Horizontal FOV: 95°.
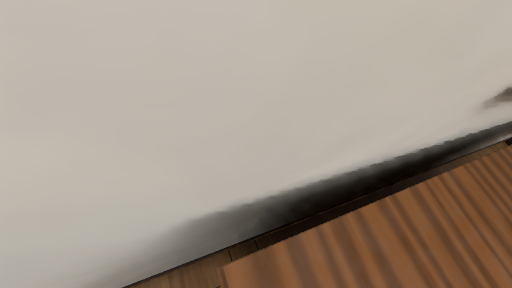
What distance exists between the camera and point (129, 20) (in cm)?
8.4

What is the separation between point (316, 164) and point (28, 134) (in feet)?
1.066

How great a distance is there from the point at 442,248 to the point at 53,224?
1.845 feet

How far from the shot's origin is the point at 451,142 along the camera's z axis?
80.0 cm

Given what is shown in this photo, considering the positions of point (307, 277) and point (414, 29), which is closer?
point (414, 29)

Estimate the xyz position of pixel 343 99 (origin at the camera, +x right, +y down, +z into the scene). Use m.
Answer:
(0.075, -0.038, 0.203)

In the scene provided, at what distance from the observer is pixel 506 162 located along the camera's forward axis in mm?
639

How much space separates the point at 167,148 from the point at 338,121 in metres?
0.168

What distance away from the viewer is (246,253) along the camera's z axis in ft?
3.751

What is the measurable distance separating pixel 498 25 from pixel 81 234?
0.428 m

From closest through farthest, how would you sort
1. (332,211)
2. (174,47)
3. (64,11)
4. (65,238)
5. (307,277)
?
(64,11) → (174,47) → (65,238) → (307,277) → (332,211)

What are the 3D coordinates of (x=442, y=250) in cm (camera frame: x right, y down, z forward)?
(33.0, 18.8, 41.9)

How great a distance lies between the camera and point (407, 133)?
0.417 metres

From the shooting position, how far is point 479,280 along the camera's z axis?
410 mm

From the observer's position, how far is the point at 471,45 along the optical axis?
0.205 metres

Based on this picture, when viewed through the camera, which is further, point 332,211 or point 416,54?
point 332,211

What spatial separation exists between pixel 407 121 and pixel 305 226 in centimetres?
108.3

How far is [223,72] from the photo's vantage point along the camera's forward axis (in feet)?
0.402

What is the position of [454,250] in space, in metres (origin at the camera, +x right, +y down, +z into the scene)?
(0.358, 0.192, 0.427)

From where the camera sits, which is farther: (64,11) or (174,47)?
(174,47)

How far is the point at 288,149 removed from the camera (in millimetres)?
259

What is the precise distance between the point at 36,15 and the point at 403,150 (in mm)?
648

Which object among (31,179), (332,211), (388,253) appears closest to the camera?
(31,179)
